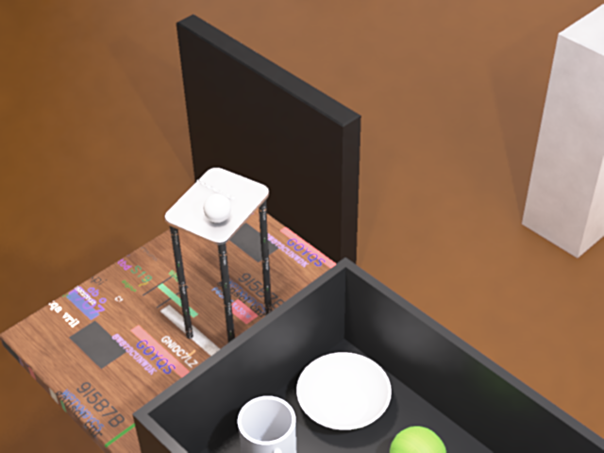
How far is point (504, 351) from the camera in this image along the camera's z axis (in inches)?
96.32

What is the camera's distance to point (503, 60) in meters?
3.333

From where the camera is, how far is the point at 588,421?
90.40 inches

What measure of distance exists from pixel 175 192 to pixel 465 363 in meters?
1.653

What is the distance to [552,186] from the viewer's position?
2600mm

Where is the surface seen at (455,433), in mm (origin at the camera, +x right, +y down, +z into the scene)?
(225, 305, 1460)

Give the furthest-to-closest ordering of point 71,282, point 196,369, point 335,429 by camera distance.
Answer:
point 71,282
point 335,429
point 196,369

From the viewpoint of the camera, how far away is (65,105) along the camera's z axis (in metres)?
3.194

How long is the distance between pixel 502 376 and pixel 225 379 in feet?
1.251

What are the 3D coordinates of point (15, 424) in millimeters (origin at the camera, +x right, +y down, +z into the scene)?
(-667, 461, 2315)

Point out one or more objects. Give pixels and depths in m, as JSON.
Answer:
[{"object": "ball", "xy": [217, 208], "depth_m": 1.378}]

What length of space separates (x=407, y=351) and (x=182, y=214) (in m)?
0.387

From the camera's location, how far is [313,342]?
1524 millimetres

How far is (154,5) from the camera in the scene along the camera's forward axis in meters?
3.618

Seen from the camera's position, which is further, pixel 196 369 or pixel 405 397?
pixel 405 397

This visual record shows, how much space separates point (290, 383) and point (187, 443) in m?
0.202

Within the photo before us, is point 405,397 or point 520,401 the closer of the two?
point 520,401

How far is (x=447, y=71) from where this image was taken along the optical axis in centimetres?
329.5
